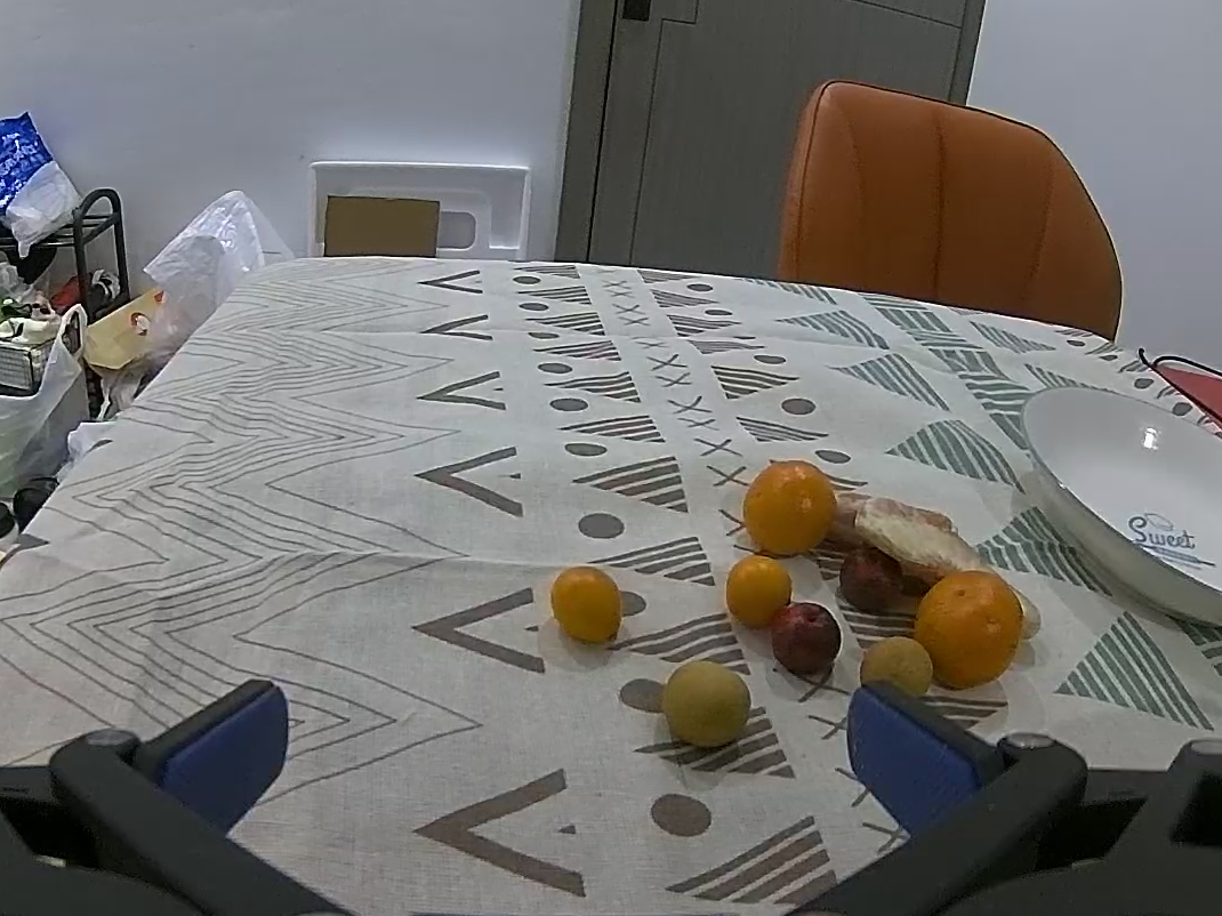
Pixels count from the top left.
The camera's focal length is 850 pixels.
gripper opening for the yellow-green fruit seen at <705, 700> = 1.1 inches
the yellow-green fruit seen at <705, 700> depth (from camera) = 9.8 inches
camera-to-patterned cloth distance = 13.2 inches
